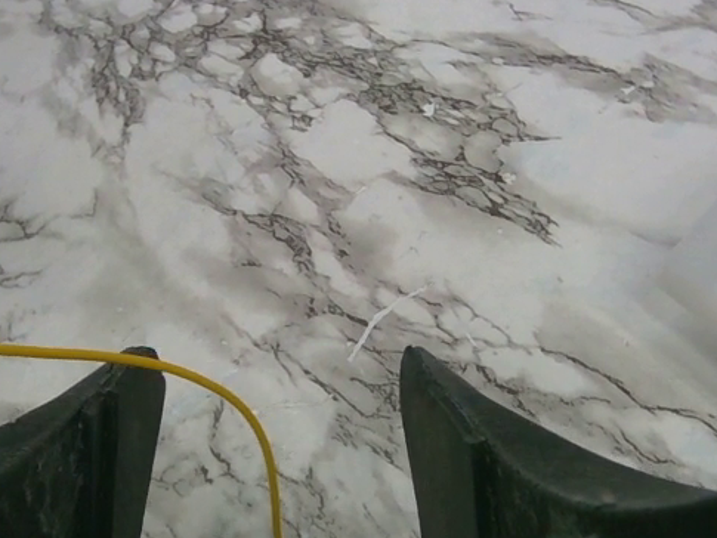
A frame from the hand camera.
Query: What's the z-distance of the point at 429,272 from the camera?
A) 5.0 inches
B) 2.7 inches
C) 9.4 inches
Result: C
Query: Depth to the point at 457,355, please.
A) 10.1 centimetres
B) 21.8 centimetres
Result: B
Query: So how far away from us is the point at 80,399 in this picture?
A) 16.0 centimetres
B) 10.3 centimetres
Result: B
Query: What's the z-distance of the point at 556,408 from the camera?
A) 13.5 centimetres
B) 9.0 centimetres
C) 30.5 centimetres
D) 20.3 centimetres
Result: D
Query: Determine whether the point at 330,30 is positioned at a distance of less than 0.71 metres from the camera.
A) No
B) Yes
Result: B
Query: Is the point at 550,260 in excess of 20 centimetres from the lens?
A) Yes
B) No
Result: A
